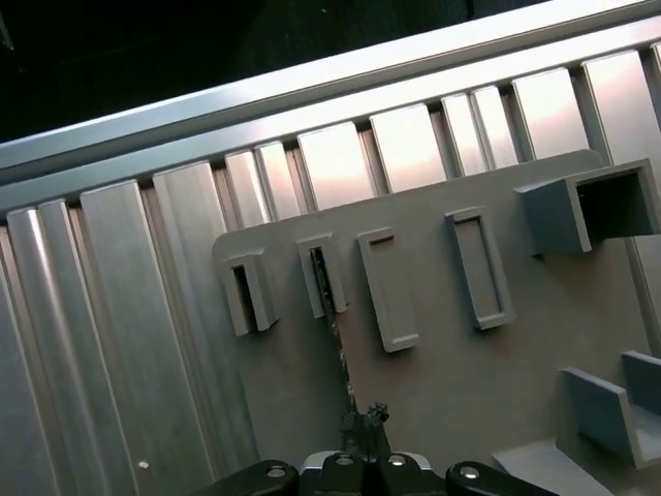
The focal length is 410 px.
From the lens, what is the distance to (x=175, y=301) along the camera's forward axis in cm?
21.2

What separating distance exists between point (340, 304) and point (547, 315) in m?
0.11

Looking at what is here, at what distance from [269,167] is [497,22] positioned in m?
0.14

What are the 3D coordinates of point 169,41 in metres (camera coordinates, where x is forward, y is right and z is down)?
(1.039, -0.408, -0.543)

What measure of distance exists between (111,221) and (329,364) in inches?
5.34

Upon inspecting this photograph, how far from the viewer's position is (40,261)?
21.2 cm

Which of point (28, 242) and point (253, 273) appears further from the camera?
point (28, 242)

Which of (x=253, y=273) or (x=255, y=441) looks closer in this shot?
(x=253, y=273)

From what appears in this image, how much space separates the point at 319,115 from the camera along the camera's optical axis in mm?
216

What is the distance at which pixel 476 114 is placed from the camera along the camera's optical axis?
219mm

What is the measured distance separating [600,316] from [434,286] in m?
0.09

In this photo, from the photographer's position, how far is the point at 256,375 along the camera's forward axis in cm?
20.8

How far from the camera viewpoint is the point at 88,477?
211 mm

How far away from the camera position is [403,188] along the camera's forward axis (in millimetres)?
215

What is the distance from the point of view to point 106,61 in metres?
1.03

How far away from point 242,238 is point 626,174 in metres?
0.18

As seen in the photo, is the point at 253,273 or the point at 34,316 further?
the point at 34,316

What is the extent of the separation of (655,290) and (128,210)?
28.2cm

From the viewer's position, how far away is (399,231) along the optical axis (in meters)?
0.21

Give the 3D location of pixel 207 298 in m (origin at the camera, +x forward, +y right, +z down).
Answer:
(0.212, -0.063, 0.023)

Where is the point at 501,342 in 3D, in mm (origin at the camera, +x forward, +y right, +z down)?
(209, 88, 46)
